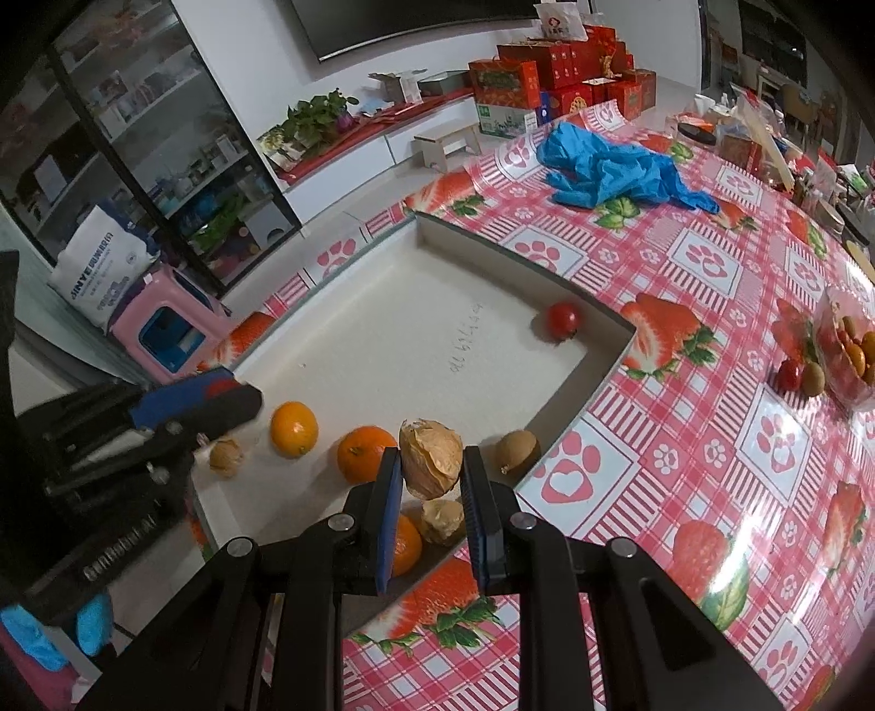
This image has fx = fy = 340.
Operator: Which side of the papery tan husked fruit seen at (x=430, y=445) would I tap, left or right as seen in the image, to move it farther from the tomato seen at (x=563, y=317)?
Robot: Right
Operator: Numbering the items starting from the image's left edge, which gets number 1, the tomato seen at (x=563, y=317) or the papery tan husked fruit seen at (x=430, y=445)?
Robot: The papery tan husked fruit
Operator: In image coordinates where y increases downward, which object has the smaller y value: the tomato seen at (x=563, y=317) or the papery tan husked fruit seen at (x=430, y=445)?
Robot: The tomato
